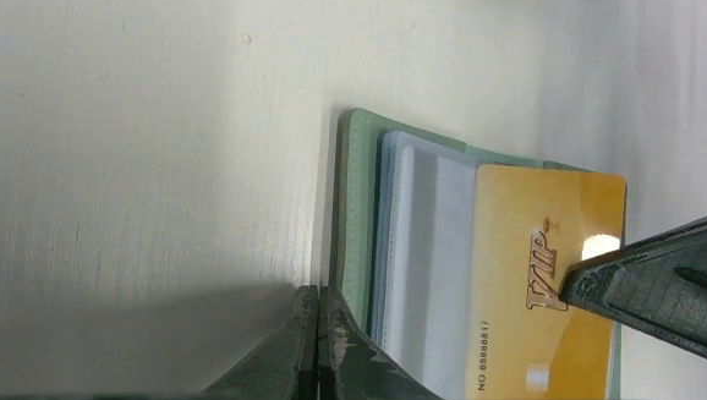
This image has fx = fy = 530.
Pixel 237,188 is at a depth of 14 cm.
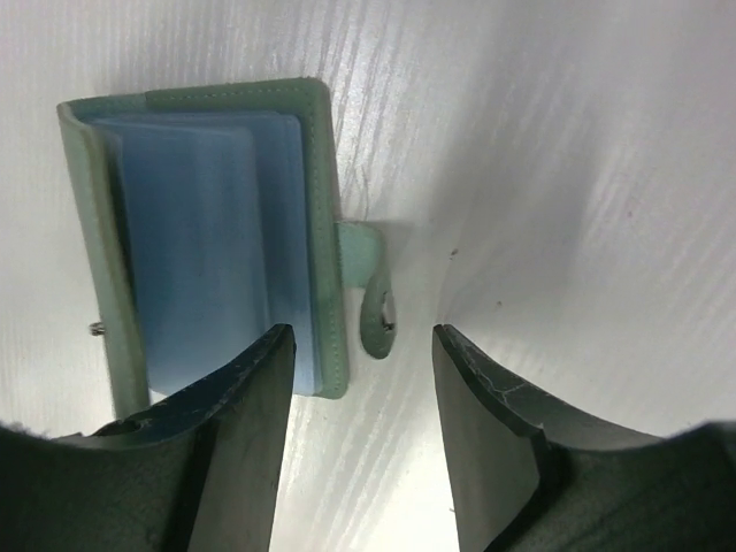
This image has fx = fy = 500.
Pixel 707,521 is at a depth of 3 cm.
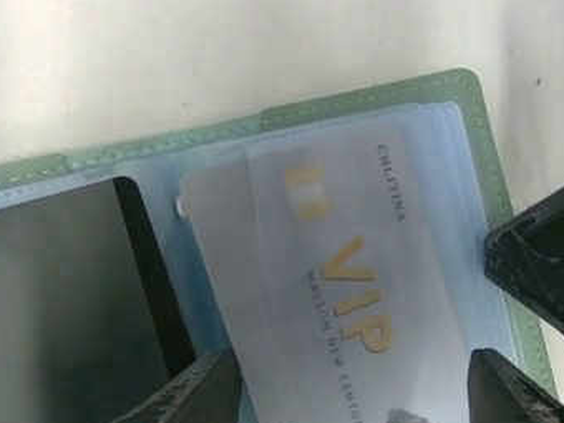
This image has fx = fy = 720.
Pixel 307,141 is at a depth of 16 cm.
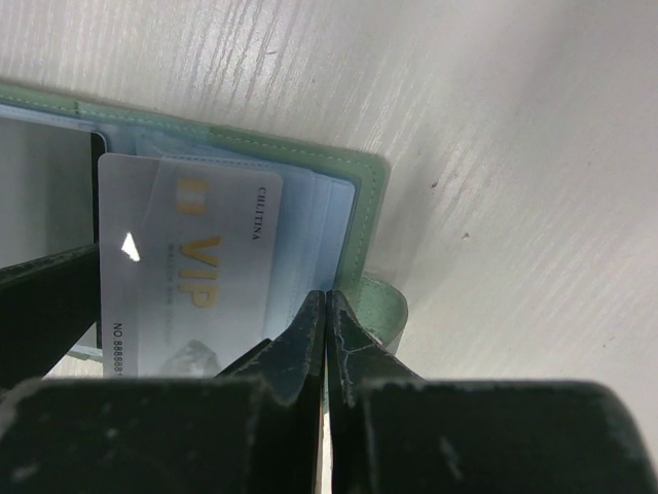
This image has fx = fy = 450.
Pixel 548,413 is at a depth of 3 cm.
